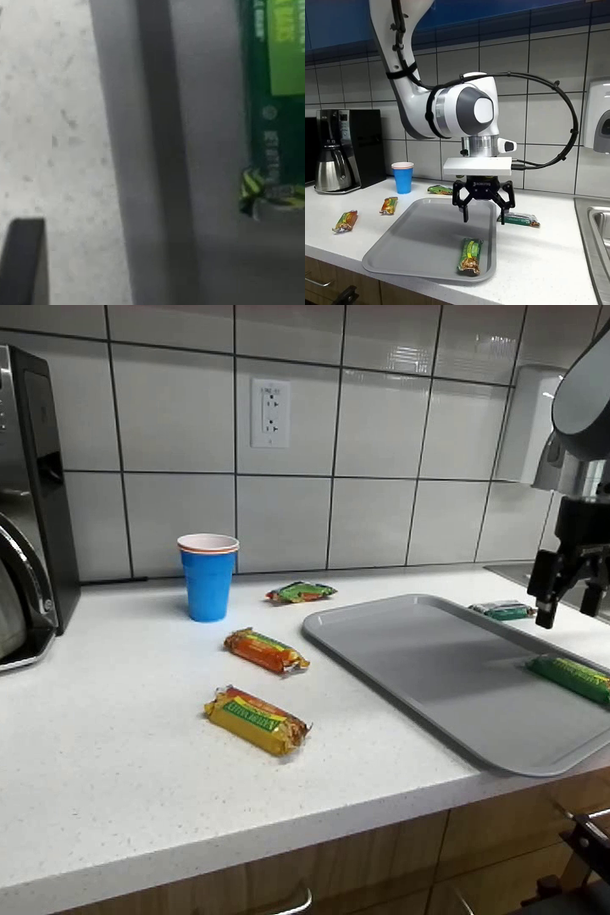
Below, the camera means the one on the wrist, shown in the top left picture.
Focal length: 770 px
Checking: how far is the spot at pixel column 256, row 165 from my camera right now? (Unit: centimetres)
20.9 cm
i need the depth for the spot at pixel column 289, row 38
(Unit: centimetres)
19.1 cm
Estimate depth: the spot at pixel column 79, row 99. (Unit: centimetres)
22.4 cm
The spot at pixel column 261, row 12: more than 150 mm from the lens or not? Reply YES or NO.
YES
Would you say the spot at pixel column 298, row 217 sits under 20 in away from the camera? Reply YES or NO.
YES
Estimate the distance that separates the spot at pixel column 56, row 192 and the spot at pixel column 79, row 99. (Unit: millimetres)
30 mm
